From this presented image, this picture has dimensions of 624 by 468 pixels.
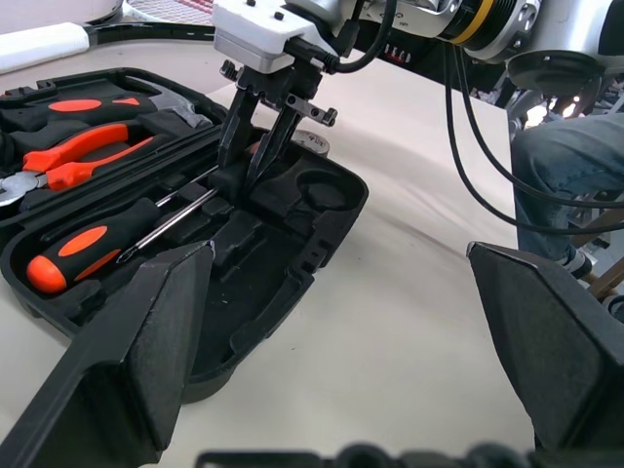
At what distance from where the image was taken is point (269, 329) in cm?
21.3

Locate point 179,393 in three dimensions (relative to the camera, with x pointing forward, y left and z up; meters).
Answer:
(0.077, 0.027, -0.032)

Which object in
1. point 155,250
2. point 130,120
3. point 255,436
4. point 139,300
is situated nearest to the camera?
point 139,300

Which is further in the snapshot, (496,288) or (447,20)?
(447,20)

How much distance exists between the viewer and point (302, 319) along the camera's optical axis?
244 mm

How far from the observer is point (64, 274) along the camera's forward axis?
0.20 metres

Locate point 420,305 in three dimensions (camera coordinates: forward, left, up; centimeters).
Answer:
(28.3, -8.0, -5.1)

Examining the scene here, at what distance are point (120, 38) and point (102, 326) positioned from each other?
48.2cm

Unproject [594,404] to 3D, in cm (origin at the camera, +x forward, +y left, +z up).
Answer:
(6.1, -4.5, -2.7)

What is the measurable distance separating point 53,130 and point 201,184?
0.11 meters

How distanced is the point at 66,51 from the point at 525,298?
1.541ft

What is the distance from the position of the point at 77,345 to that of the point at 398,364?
0.21 meters

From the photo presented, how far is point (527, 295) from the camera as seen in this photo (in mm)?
77

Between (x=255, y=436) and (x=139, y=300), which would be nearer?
(x=139, y=300)

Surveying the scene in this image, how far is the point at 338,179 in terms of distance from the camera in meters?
0.34

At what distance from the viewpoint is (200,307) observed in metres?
0.09

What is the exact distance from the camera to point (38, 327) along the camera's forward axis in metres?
0.19

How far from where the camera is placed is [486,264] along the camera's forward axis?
96 mm

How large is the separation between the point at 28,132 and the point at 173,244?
0.15 metres

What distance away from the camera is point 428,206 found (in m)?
0.39

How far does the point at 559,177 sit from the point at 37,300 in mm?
1010

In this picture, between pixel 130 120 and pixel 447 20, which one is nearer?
pixel 447 20

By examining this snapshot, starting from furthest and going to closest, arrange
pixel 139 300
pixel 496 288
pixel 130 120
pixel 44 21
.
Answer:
pixel 44 21
pixel 130 120
pixel 496 288
pixel 139 300
